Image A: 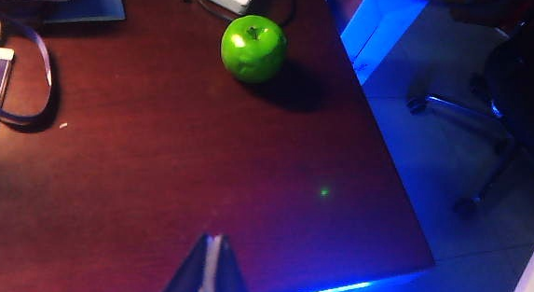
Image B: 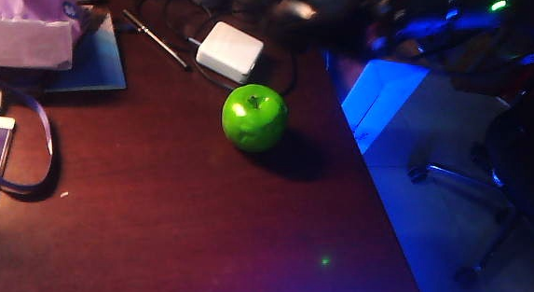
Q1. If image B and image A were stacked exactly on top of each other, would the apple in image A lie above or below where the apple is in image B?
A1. Above

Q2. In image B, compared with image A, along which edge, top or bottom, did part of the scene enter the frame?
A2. Top

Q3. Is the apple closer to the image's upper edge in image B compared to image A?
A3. No

